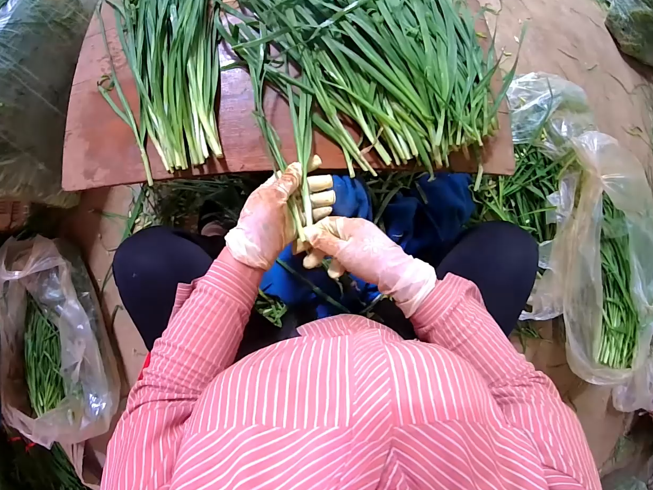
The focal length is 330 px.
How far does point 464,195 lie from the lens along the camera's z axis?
653 millimetres

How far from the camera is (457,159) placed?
0.480 m

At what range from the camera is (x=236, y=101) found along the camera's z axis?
1.426 feet

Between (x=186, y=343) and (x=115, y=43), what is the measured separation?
20.78 inches

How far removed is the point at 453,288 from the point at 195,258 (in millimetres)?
311

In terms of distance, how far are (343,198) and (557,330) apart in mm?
932

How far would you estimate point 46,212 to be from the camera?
74.3 cm

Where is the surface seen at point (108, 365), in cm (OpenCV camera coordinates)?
(-60.6, 33.2, 71.0)

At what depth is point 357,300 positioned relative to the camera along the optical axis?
1.796ft

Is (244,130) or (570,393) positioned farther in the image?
(570,393)

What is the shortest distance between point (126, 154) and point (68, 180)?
127 mm

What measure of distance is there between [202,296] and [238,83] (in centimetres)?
31.9

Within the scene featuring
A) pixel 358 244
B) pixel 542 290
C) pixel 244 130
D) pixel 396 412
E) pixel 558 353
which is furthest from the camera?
pixel 558 353

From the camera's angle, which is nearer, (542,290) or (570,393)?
(542,290)

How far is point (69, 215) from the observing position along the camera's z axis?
758 mm

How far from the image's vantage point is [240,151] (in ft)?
1.450

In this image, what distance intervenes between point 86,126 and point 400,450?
60.6 cm

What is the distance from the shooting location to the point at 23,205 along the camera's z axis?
2.395 ft

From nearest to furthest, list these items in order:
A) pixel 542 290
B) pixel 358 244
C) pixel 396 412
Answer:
pixel 396 412, pixel 358 244, pixel 542 290

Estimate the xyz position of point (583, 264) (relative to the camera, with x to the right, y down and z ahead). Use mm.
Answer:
(629, 42, 608)

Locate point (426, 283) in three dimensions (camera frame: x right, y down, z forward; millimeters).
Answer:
(105, 40, 329)

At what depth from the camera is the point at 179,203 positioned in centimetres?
76.8

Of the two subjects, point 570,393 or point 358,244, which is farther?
point 570,393
